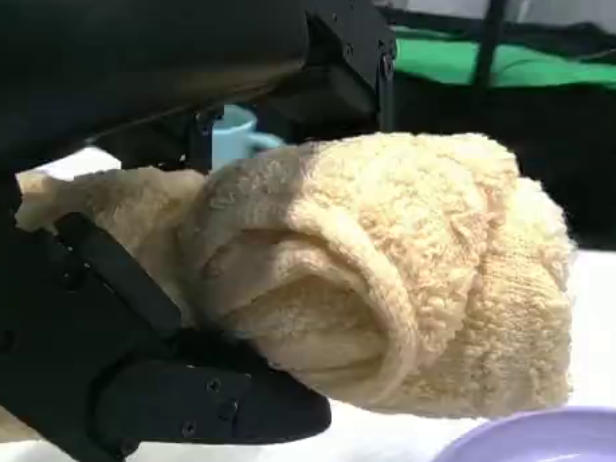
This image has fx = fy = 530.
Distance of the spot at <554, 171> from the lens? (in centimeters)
About 66.1 cm.
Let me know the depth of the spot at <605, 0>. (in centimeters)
Maybe 147.5 cm.
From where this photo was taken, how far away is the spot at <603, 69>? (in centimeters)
Estimated at 66.6 cm.
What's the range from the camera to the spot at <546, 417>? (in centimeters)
I'd say 22.2 cm.
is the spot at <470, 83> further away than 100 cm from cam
No.
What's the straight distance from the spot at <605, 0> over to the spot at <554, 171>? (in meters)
Best guess: 1.151 m.
